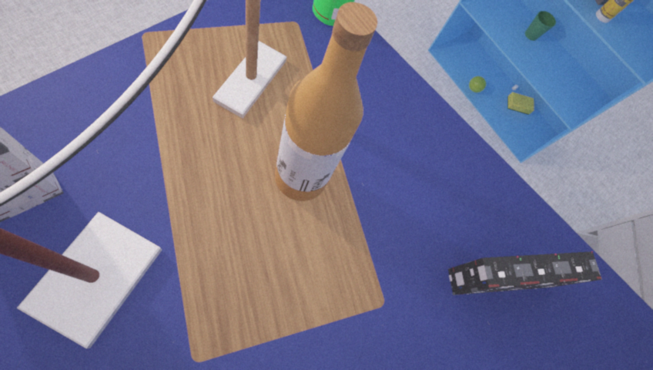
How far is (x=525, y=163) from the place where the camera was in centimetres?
166.2

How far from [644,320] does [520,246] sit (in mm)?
215

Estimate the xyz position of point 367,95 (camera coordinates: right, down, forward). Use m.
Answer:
(0.067, -0.145, 0.624)

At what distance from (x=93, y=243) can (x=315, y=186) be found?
27.2cm

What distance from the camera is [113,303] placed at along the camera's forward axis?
43.3cm

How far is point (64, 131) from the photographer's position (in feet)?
1.663

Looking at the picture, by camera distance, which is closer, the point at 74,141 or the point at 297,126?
the point at 74,141

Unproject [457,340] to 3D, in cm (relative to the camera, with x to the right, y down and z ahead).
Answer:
(17.5, 20.7, 51.0)

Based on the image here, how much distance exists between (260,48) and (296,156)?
26.4 centimetres

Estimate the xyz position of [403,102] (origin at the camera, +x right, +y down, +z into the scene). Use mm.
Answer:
(127, -137, 634)

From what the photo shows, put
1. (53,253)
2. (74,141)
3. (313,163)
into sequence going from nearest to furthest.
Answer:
(74,141), (53,253), (313,163)

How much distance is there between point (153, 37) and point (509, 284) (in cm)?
60.7

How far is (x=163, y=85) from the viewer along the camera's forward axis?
1.834 feet

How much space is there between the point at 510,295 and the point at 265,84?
1.554 ft

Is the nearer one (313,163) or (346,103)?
(346,103)

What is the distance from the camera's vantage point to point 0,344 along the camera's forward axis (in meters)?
0.412

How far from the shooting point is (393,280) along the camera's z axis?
20.55 inches

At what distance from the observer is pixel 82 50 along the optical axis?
144.2 centimetres

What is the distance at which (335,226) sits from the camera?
1.750 feet

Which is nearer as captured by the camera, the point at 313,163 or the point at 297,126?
the point at 297,126

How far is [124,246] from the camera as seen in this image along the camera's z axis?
45.7cm

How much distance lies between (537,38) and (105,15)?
5.656 feet

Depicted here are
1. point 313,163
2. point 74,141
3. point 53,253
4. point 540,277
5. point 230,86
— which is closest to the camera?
point 74,141
